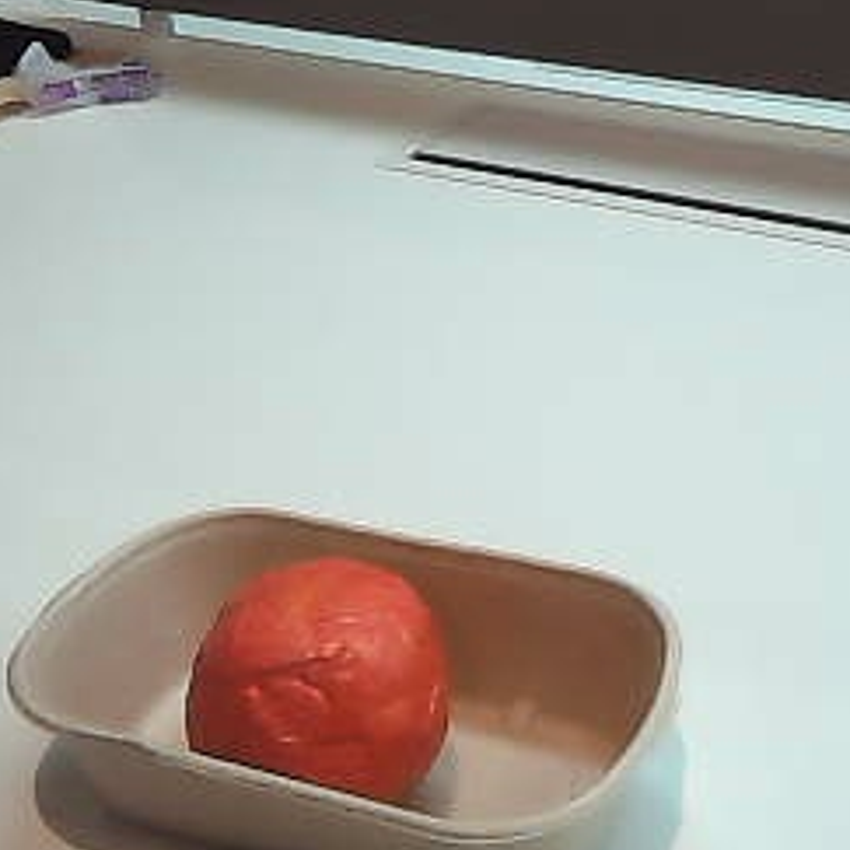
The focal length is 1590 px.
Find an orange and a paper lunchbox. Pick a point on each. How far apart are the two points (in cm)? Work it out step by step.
Orange: pixel (323, 673), depth: about 41.7 cm
Paper lunchbox: pixel (578, 830), depth: about 39.8 cm
Offset in the image plane: about 7.6 cm
Depth offset = 41.7 - 39.8 = 1.9 cm
Distance = sqrt(offset in the image plane^2 + depth offset^2) = sqrt(7.6^2 + 1.9^2) = 7.8 cm
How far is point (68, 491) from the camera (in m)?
0.621
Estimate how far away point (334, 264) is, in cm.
79.8
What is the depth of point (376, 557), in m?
0.496
